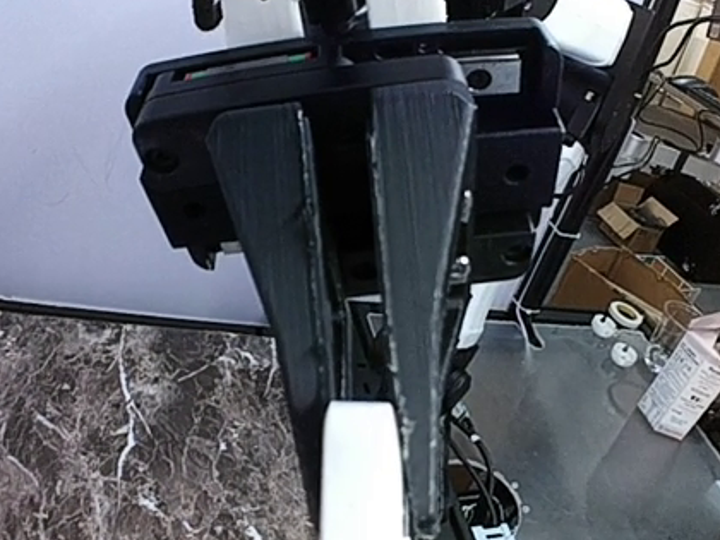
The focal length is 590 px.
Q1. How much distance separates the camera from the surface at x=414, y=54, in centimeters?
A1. 12.5 centimeters

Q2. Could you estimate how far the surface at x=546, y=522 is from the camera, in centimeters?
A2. 52.3 centimeters

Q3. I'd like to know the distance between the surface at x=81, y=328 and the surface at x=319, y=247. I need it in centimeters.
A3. 56.5 centimeters

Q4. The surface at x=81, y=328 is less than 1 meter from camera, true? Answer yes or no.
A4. Yes

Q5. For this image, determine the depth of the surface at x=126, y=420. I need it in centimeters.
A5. 50.4 centimeters

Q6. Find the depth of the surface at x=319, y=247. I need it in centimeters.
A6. 10.2 centimeters

